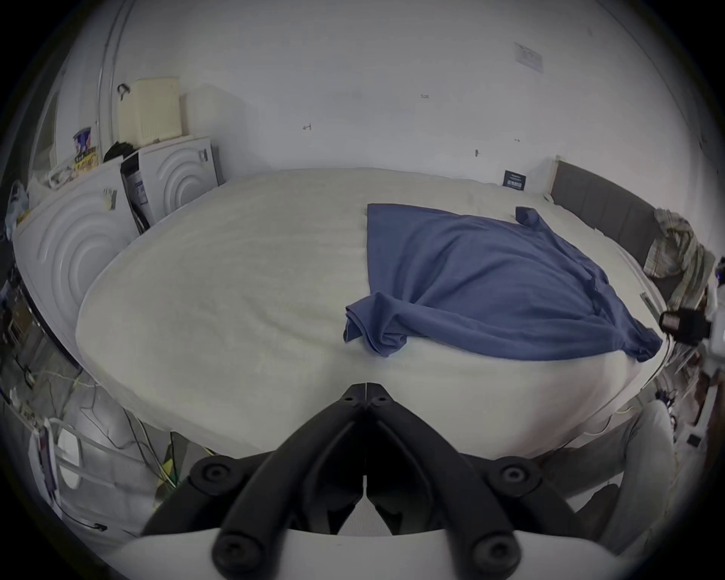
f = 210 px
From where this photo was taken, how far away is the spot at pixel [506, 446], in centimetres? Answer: 13.2cm
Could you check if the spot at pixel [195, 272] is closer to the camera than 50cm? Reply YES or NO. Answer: YES
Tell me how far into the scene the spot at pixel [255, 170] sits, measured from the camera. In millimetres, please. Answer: 1113mm
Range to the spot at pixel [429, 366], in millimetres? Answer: 198mm
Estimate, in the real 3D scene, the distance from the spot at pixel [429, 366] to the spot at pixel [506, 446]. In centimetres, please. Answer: 11.3cm
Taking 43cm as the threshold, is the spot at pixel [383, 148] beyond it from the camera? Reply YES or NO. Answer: YES
